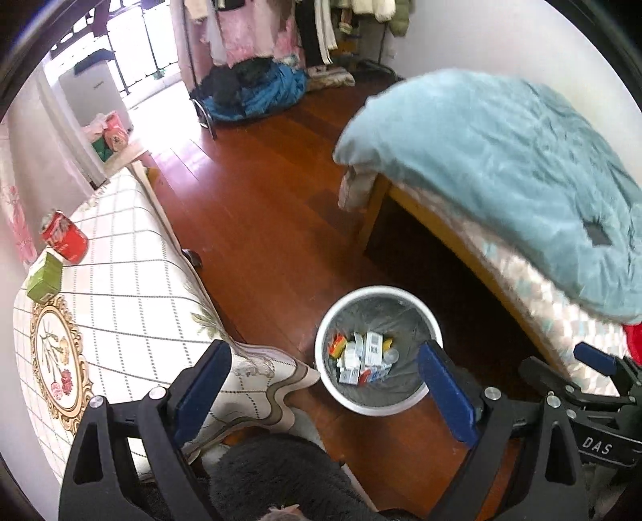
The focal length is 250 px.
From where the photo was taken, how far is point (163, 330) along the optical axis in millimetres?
264

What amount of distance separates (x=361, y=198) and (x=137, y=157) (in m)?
1.445

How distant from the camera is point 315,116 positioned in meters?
1.186

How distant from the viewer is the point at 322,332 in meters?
0.437

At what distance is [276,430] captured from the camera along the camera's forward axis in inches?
11.53

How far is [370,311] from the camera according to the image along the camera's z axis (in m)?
0.531

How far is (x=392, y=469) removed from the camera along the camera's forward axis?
1.730 ft

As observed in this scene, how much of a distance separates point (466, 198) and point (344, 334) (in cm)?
41.7

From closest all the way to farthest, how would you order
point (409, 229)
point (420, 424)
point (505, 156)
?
point (505, 156) → point (420, 424) → point (409, 229)

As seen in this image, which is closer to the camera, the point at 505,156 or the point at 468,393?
the point at 468,393

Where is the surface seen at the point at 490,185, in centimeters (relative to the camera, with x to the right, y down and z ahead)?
(24.6, -12.9, 28.7)

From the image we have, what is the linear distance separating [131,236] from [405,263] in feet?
2.560

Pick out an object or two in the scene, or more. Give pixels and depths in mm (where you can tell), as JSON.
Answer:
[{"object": "small green box", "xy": [45, 277]}, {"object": "table", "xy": [133, 281], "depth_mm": 290}, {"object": "bed", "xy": [502, 168], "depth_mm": 295}, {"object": "red drink can", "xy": [64, 237]}, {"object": "white round bin", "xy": [361, 410], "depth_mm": 379}]

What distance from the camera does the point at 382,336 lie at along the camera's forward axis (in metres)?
0.615

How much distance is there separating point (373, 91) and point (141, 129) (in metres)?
1.754

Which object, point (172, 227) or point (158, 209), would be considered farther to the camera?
point (172, 227)

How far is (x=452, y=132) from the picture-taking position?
0.314m

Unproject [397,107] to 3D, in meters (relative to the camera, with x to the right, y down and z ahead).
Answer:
(0.128, -0.288, 0.344)
